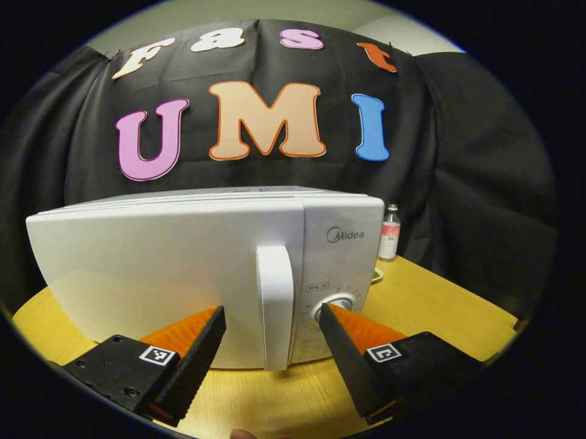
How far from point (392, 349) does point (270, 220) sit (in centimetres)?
11.7

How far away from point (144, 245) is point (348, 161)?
23.95 inches

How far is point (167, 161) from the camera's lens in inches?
18.67

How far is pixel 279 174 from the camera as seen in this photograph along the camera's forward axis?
0.558m

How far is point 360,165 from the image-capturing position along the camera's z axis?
605mm

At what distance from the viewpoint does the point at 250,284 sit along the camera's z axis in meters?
0.136

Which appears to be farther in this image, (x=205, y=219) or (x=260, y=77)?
(x=260, y=77)

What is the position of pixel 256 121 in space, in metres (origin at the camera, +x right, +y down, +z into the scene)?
(-0.099, -0.331, 0.504)

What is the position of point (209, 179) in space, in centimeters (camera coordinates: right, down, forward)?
(-23.7, -13.4, 51.6)

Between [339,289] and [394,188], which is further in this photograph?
[394,188]

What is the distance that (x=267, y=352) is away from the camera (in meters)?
0.137

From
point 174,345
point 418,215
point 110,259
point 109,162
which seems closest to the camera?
point 174,345

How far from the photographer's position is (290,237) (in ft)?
0.438

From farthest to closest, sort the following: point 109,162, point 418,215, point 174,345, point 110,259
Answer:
point 418,215 → point 109,162 → point 110,259 → point 174,345

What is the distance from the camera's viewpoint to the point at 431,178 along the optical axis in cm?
67.6

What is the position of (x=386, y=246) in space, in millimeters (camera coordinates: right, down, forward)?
(274, 84, 516)

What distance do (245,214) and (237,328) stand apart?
11.9cm

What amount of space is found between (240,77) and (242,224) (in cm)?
64.3

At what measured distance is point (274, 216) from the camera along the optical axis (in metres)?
0.127

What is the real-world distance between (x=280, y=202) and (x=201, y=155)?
19.18 inches

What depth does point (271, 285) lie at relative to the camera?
114 millimetres

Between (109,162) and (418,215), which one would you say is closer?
(109,162)

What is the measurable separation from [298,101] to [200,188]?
17.22 inches
